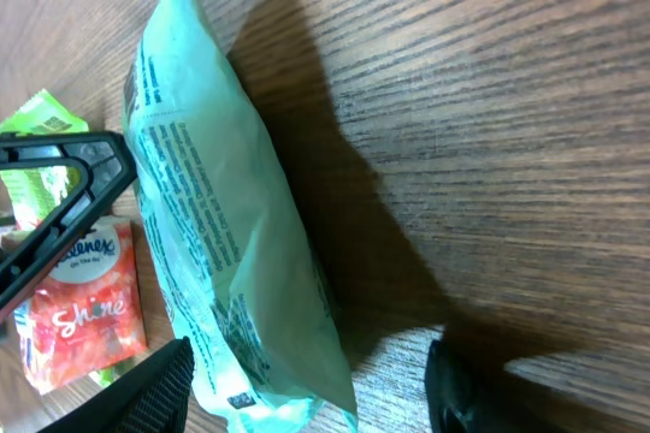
Straight-line range from the fingertips to the pale green wipes pack at <236, 268>: 28 mm.
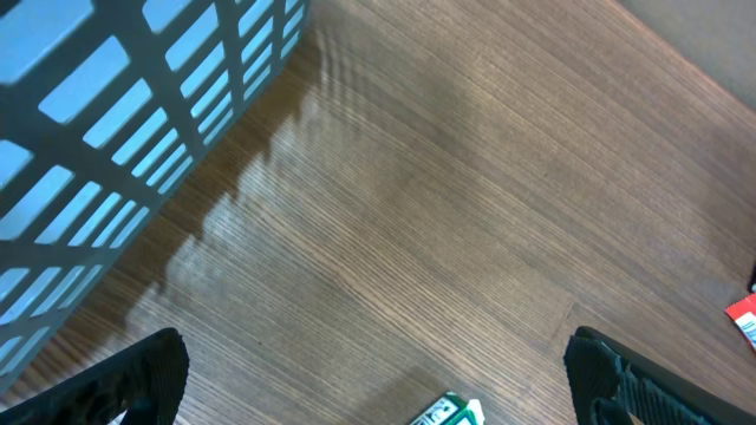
Straight-line range from the fingertips to the green packet at <455, 406>: 182 mm.
